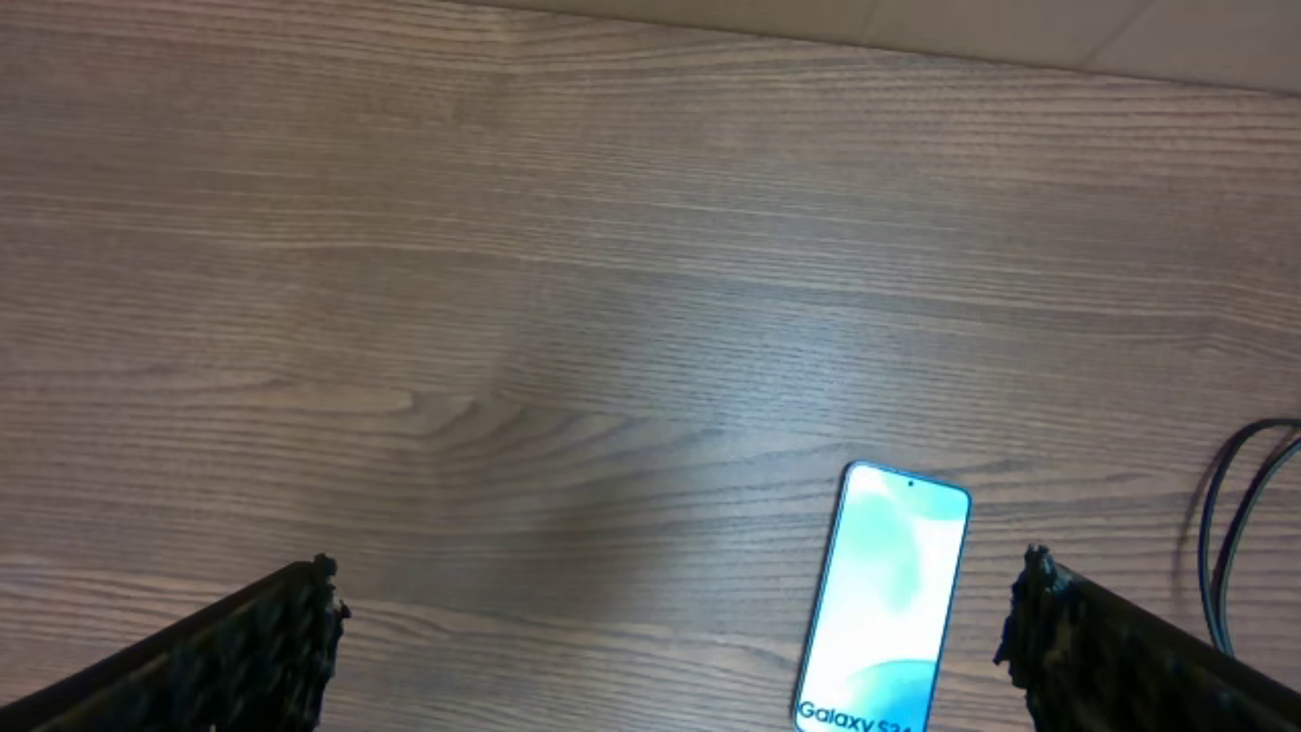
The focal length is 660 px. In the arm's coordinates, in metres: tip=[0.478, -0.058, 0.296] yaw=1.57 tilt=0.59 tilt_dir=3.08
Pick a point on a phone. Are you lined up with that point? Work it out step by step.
Phone: at (869, 672)
Going straight down, the gripper lands at: (629, 489)
Offset right in the picture ≈ 0.138 m
Offset up in the picture ≈ -0.101 m
Picture right, in the arm's axes = (cos(yaw), sin(yaw)) = (cos(1.57), sin(1.57)) = (0.001, 1.000)
Picture up, in the arm's axes = (-sin(yaw), cos(yaw)) = (-1.000, 0.001)
Move = offset right × picture right + offset up × picture up = 0.138 × (0.001, 1.000) + (-0.101) × (-1.000, 0.001) = (0.101, 0.138) m
New position = tip + move = (0.478, -0.058) + (0.101, 0.138) = (0.579, 0.080) m
Length of the move = √(0.101² + 0.138²) = 0.171 m
Lined up (within 0.02 m)? 0.171 ≥ 0.02, so no
